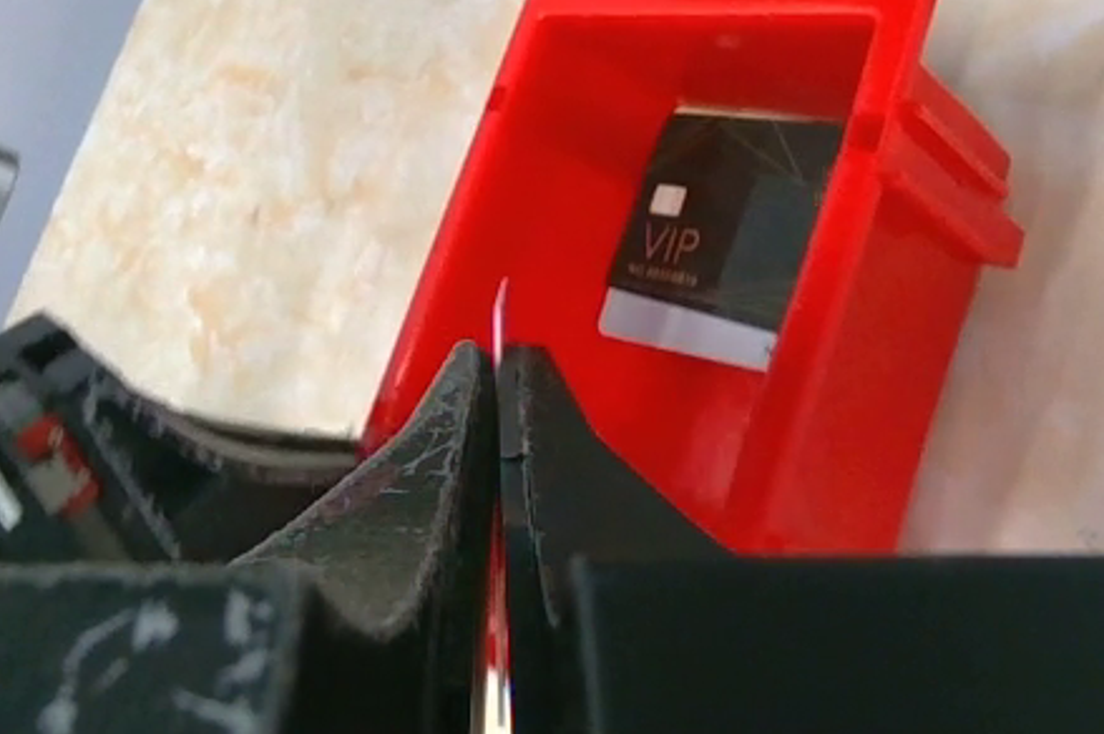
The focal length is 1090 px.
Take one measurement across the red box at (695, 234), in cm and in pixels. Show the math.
Actual span ≈ 13.1 cm
Opposite edges: (467, 152), (960, 329)
Apparent span = √((960 − 467)² + (329 − 152)²) = 524 px
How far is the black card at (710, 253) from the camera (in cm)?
30.0
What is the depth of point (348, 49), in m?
0.490
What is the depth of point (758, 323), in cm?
28.5
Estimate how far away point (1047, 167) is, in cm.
27.1
